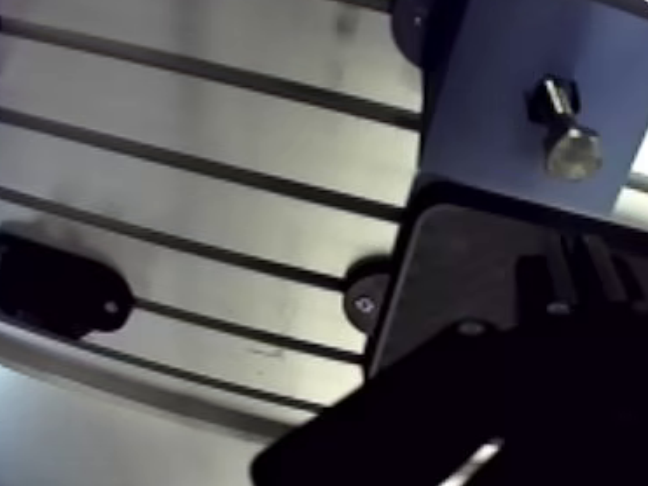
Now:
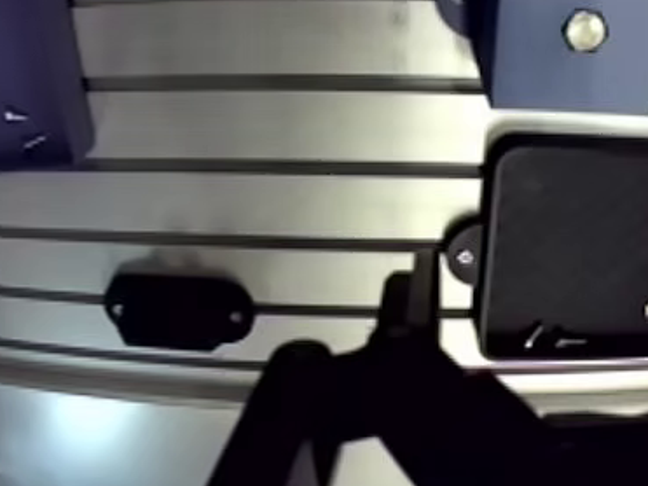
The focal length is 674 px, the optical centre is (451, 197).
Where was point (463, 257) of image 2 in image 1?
[363, 304]
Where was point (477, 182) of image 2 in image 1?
[394, 226]
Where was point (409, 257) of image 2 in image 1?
[305, 288]
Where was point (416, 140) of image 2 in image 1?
[335, 166]
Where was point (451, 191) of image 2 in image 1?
[363, 229]
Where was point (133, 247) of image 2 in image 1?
[18, 207]
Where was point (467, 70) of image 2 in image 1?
[409, 102]
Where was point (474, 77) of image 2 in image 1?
[414, 112]
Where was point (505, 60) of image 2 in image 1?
[449, 108]
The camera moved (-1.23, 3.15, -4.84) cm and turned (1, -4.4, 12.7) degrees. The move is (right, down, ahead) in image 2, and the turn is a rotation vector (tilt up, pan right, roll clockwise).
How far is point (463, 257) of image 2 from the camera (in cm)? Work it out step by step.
In image 1: (363, 304)
Lens distortion: small
With the camera's turn undone = (363, 304) rotated by (-1, 4.4, -12.7) degrees = (441, 326)
Shift in y = 326 - 257 = 69 px
Pixels from centre = 326 - 197 = 129 px
Depth = (focal length · move down - pixels from centre · move ahead) / shift = (674 · 3.15 - 129 · (-4.84)) / 69 = (2123.1 - (-624.36)) / 69 = 2747.46 / 69 = 39.8 cm
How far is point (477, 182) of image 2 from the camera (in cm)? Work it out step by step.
In image 1: (394, 226)
Lens distortion: small
With the camera's turn undone = (394, 226) rotated by (-1, 4.4, -12.7) degrees = (454, 244)
Shift in y = 244 - 182 = 62 px
Pixels from centre = 244 - 197 = 47 px
Depth = (focal length · move down - pixels from centre · move ahead) / shift = (674 · 3.15 - 47 · (-4.84)) / 62 = (2123.1 - (-227.48)) / 62 = 2350.58 / 62 = 37.9 cm
